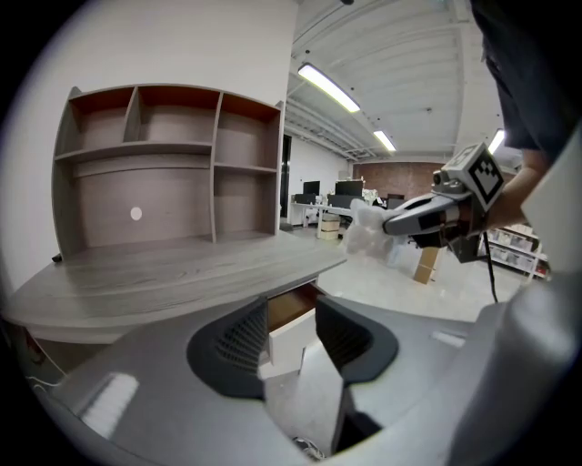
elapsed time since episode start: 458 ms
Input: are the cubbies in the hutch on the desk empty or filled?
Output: The cubbies are empty.
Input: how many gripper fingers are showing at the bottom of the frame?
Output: There are two gripper fingers.
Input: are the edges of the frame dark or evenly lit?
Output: Dark, especially the corners
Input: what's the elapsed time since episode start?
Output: 458 ms
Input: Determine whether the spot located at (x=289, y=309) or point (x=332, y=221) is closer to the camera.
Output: The spot located at (x=289, y=309)
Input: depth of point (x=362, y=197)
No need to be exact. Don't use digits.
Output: Two hundred twenty-six centimetres
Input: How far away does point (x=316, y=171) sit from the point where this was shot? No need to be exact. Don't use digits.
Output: Four hundred thirty centimetres
